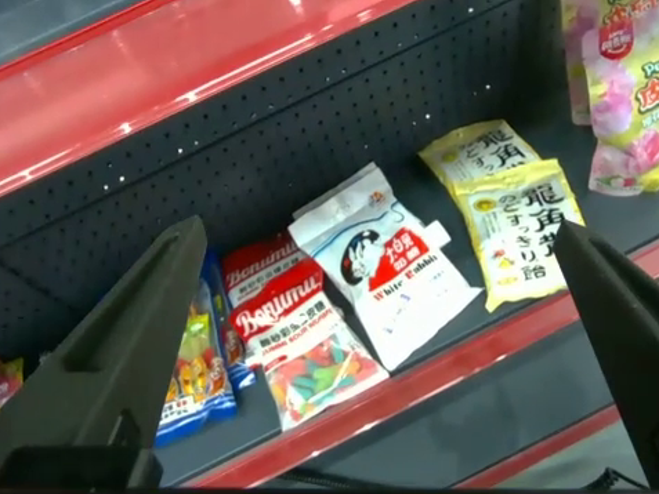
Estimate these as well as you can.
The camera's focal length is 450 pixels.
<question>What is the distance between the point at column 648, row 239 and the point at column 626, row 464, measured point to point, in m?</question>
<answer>0.52</answer>
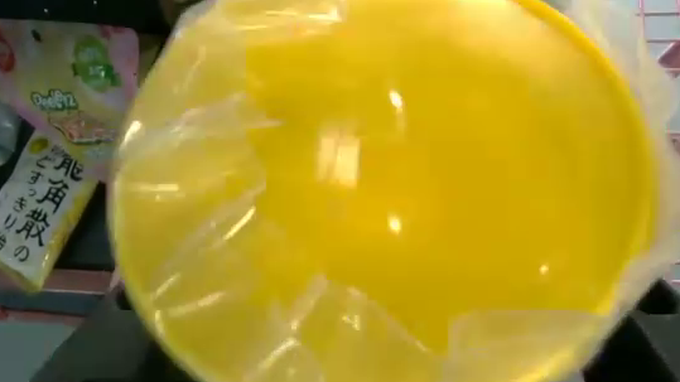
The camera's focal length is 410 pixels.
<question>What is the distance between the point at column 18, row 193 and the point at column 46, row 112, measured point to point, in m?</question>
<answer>0.20</answer>
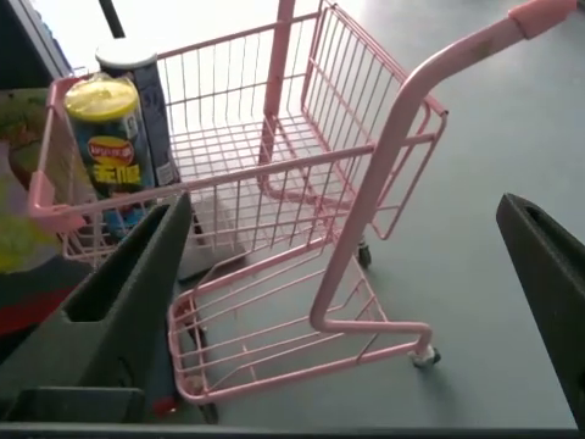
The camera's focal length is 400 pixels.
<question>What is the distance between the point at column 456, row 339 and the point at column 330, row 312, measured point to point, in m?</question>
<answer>0.35</answer>
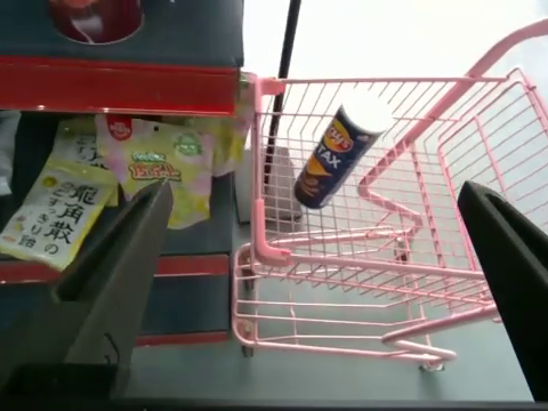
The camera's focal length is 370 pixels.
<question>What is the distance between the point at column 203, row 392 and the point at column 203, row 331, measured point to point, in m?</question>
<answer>0.17</answer>
